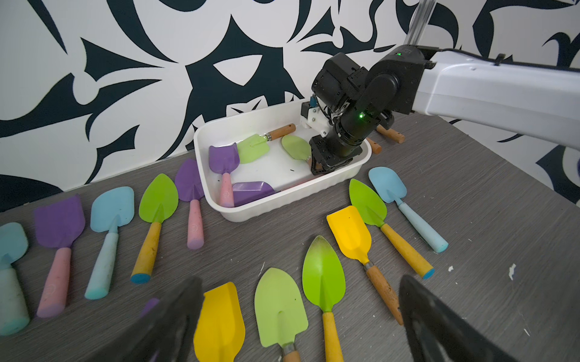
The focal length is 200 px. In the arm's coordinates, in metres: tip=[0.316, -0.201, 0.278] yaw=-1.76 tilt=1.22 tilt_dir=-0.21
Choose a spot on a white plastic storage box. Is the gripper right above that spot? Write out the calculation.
White plastic storage box: at (282, 201)
Spot straight below the gripper: (290, 346)
Offset right in the image ≈ -0.016 m
Offset up in the image ≈ 0.197 m
Image right, in the arm's axes = (cos(yaw), sin(yaw)) = (cos(-1.76), sin(-1.76)) = (-0.188, -0.982)
Image up, in the arm's axes = (-sin(yaw), cos(yaw)) = (0.982, -0.188)
Move = offset right * image right + offset up * image up = -0.016 * (-0.188, -0.982) + 0.197 * (0.982, -0.188) = (0.196, -0.021) m
Goal = tip + move = (0.316, -0.201) + (0.196, -0.021) = (0.512, -0.222) m
Length of the move = sqrt(0.196^2 + (-0.021)^2) = 0.197 m
Lined up (within 0.02 m)? 0.197 >= 0.02, so no
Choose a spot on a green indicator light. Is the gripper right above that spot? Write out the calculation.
Green indicator light: at (361, 116)
Spot straight below the gripper: (290, 346)
Offset right in the image ≈ 0.100 m
Offset up in the image ≈ 0.237 m
Image right, in the arm's axes = (cos(yaw), sin(yaw)) = (cos(-1.76), sin(-1.76)) = (-0.188, -0.982)
Image up, in the arm's axes = (-sin(yaw), cos(yaw)) = (0.982, -0.188)
Move = offset right * image right + offset up * image up = 0.100 * (-0.188, -0.982) + 0.237 * (0.982, -0.188) = (0.214, -0.143) m
Goal = tip + move = (0.316, -0.201) + (0.214, -0.143) = (0.530, -0.344) m
Length of the move = sqrt(0.214^2 + (-0.143)^2) = 0.257 m
Lined up (within 0.02 m)? 0.257 >= 0.02, so no
